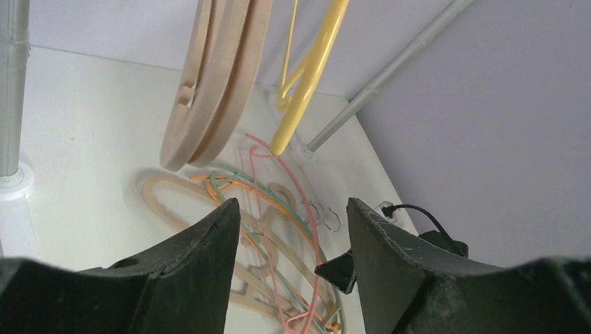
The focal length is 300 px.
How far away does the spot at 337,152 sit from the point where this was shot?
The depth is 85.5 centimeters.
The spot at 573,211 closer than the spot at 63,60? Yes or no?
no
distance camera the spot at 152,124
The spot at 152,124 sits about 56.1 centimeters away.
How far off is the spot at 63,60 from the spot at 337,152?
About 64.0 centimeters.
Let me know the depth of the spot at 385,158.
Approximately 99.8 centimeters.
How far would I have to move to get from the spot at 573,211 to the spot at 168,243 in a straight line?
It's about 86.7 centimeters.
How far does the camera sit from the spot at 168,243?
That's 9.0 centimeters.
